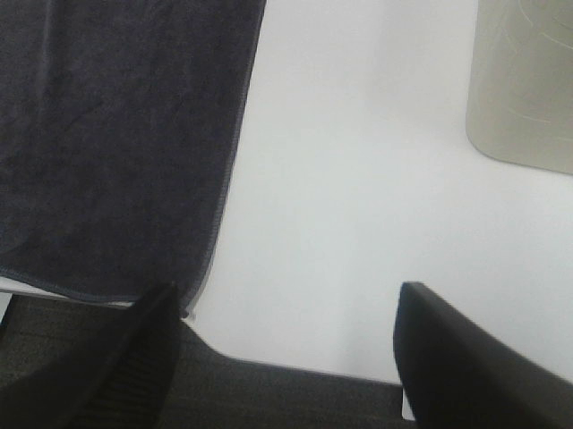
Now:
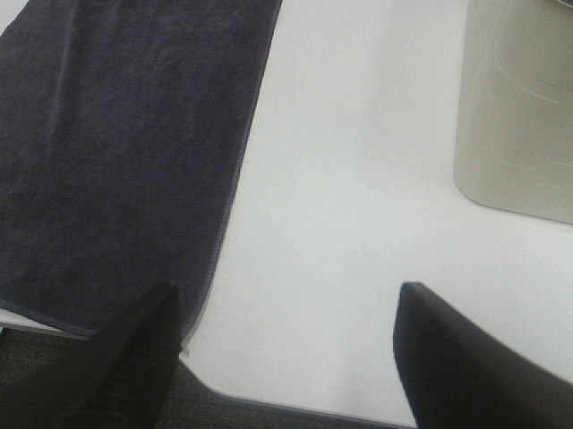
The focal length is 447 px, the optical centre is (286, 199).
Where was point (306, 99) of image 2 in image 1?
[309, 46]
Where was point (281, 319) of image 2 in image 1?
[286, 282]
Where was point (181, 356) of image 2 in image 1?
[187, 320]
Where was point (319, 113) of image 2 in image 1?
[323, 61]
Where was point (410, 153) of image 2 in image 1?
[421, 103]
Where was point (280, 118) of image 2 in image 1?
[282, 68]
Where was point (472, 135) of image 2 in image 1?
[488, 85]
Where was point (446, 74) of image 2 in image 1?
[462, 13]
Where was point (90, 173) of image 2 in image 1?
[85, 134]
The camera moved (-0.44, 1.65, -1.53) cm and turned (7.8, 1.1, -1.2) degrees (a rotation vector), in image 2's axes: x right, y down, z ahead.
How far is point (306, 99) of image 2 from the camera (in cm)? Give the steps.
Match in image 1: (309, 46)
Lens distortion: small
Corrected for the turn = (309, 46) rotated by (-7.8, -1.1, 1.2) degrees = (302, 112)
Parallax in y = 112 - 99 = 13 px
Pixels from centre = 112 - 199 = -87 px
Depth = (focal length * move down - pixels from centre * move ahead) / parallax = (447 * 1.65 - (-87) * (-1.53)) / 13 = (737.55 - 133.11) / 13 = 604.44 / 13 = 46.5 cm
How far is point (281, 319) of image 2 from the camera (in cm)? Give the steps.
Match in image 1: (286, 282)
Lens distortion: small
Corrected for the turn = (286, 282) rotated by (-7.8, -1.1, 1.2) degrees = (275, 347)
Parallax in y = 347 - 319 = 28 px
Pixels from centre = 347 - 199 = 148 px
Depth = (focal length * move down - pixels from centre * move ahead) / parallax = (447 * 1.65 - 148 * (-1.53)) / 28 = (737.55 - (-226.44)) / 28 = 963.99 / 28 = 34.4 cm
